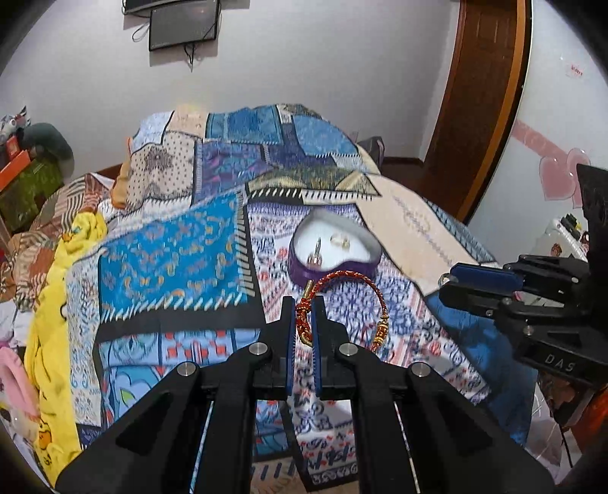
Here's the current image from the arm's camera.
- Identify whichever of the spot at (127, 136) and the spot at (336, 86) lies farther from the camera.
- The spot at (336, 86).
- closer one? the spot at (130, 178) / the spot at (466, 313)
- The spot at (466, 313).
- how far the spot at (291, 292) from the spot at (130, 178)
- 58 centimeters.
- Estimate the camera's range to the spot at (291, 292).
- 23 centimeters.
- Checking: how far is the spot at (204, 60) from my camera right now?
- 95 centimeters.
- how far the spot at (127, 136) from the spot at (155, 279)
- 146 centimeters.
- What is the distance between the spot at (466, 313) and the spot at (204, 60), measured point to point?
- 157 centimeters.
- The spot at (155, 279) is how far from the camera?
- 22 centimeters.
